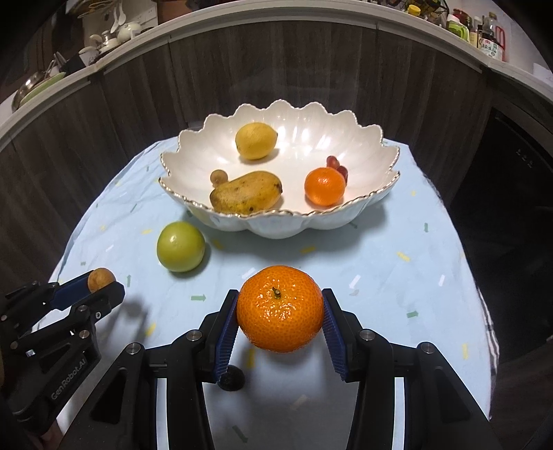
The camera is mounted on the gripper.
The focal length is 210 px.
> For this image, determine the depth of the white scalloped bowl @ column 311, row 225. Report lengths in mm. Tell me briefly.
Depth: 172 mm.
> Please compare the green apple @ column 180, row 246 and the spot at pixel column 294, row 397 and say which is nearer to the camera. Tell me briefly.
That would be the spot at pixel column 294, row 397.
> Please report the distance between the lens and the worktop @ column 397, row 277. Report lengths in mm. Tell me briefly.
178 mm, roughly.
> Compared with the spot at pixel column 321, row 247, is the spot at pixel column 204, row 90 farther from the camera?
yes
> The spot at pixel column 389, row 330 vs the spot at pixel column 246, row 322: is the first one nearer the camera?
no
> Distance of the spot at pixel column 315, row 74 from the lens, in mm? Tell me briefly.
It's roughly 443 mm from the lens.
> How far away from the viewer does the spot at pixel column 418, row 330 sit, in mm? Tell me briefly.
About 143 mm from the camera.
